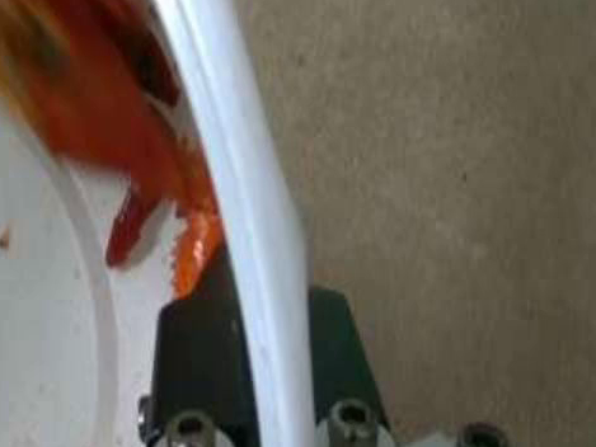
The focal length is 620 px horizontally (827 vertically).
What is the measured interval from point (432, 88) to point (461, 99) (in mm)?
33

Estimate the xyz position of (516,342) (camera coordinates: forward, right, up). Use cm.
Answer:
(71.9, 23.3, -9.7)

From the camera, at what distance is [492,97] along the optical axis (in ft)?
2.311

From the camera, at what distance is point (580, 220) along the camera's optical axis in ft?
2.237

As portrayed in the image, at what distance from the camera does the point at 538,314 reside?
70.9 cm

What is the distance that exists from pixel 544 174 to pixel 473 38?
0.427ft

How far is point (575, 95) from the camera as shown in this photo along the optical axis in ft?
2.215

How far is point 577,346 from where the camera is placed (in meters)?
0.694

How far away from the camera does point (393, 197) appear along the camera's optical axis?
756 millimetres

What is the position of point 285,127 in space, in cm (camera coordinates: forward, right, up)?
(79.1, -1.7, 9.0)

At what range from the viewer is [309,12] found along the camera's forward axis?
766mm

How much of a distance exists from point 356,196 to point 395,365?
0.160 metres

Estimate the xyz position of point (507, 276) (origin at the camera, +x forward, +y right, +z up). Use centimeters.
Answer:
(71.4, 22.2, -4.3)

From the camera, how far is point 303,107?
78.1 centimetres

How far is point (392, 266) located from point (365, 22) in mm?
217

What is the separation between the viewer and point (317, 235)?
2.590ft

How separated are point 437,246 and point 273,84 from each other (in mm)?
246
